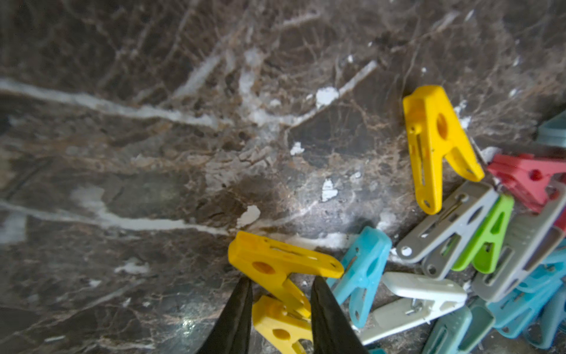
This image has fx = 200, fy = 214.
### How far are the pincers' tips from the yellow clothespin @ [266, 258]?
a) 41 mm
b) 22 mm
b

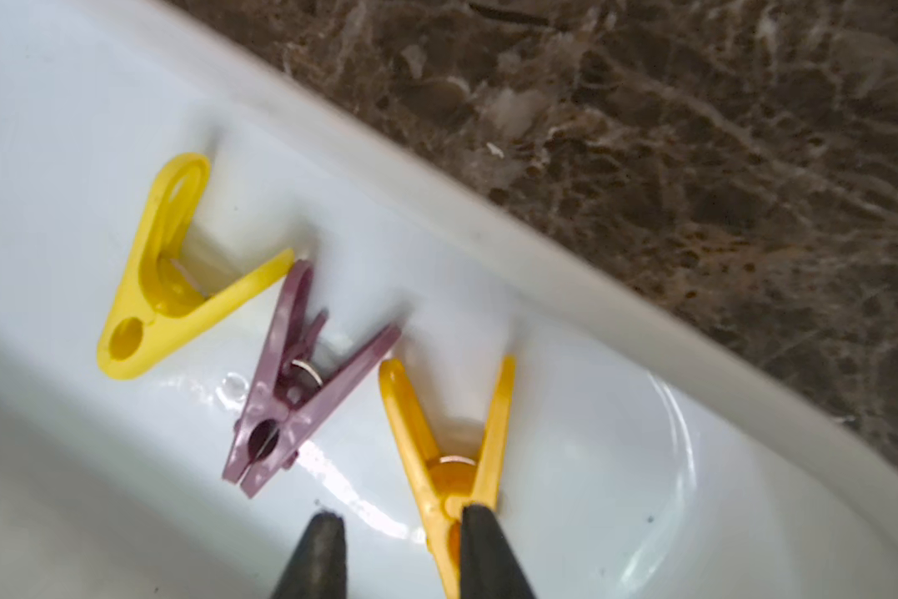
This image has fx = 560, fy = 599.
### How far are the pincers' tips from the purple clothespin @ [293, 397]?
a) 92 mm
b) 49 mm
b

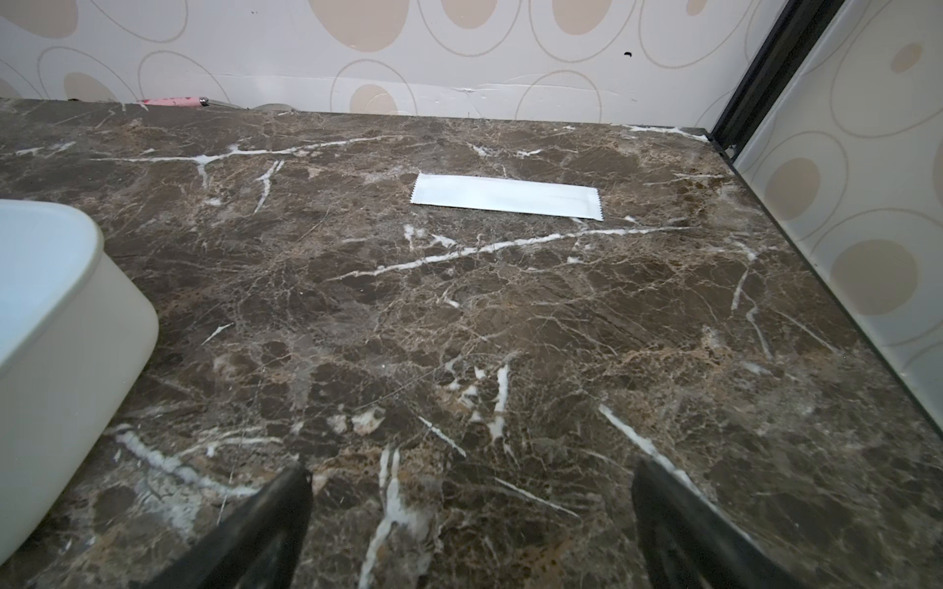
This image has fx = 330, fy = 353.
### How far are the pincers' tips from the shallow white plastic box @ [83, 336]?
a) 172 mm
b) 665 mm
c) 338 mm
a

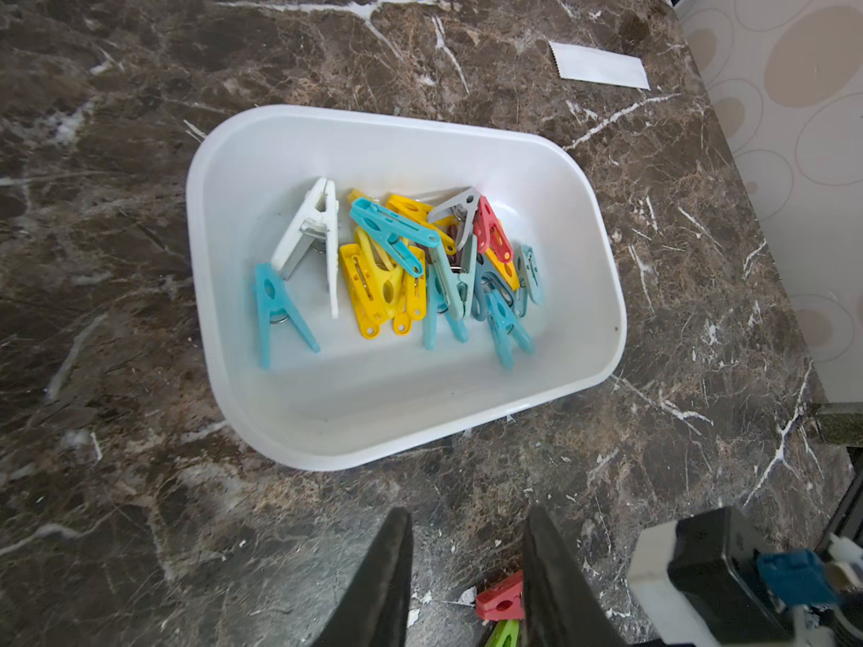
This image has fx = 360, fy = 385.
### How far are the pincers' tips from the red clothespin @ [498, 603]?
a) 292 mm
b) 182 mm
b

